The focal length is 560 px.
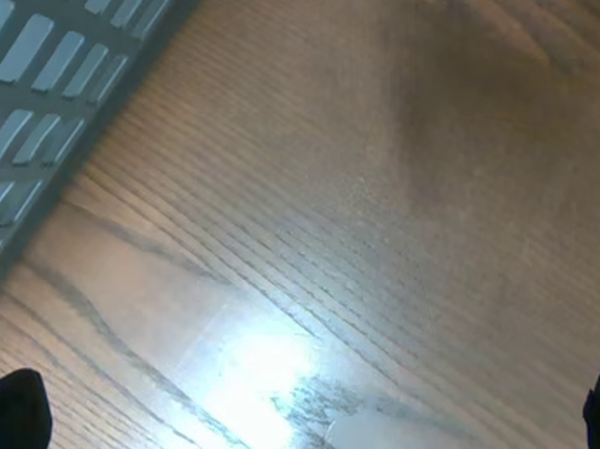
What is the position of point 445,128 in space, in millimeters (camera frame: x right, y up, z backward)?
(74, 49, -284)

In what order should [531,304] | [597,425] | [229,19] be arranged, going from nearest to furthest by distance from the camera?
[597,425], [531,304], [229,19]

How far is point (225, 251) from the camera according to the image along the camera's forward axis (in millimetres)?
306

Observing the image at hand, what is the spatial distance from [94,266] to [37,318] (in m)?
0.047

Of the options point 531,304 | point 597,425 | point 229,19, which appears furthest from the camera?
point 229,19

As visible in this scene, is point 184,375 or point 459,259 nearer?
point 459,259

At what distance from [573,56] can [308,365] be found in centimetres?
20.8

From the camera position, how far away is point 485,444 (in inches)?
11.26

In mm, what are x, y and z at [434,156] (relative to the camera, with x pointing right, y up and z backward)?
(69, 35, -286)

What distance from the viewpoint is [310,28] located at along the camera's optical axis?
0.966ft

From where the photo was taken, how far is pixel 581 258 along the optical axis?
0.275 meters

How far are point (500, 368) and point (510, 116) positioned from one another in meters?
0.128

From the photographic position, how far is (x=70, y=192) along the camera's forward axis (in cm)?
32.0

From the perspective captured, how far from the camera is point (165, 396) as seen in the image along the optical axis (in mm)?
315

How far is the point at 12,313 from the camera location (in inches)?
12.97

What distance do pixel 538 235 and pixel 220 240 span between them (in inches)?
6.49

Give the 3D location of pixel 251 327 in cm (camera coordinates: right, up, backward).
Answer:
(-2.6, -5.5, -30.5)

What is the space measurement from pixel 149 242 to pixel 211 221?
0.038m

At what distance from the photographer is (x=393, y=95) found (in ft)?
0.946

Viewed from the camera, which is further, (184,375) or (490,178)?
(184,375)

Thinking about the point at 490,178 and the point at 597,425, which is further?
the point at 490,178

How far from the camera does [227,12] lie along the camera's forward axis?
302 millimetres

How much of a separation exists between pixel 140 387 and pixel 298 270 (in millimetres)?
111
